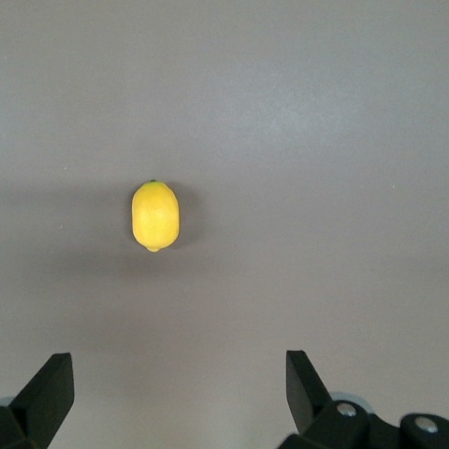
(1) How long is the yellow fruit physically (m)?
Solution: 0.089
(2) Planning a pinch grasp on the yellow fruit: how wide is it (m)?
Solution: 0.057
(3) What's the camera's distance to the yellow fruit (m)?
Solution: 0.436
